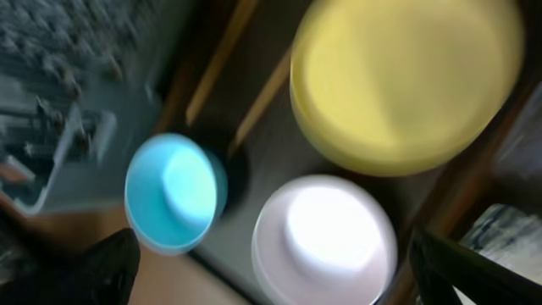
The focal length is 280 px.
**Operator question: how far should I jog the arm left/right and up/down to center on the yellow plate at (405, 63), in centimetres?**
12.9cm right / 3.9cm up

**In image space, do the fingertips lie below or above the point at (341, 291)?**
above

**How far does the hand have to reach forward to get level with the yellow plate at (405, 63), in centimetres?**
20.1cm

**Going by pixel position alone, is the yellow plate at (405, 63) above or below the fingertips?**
above

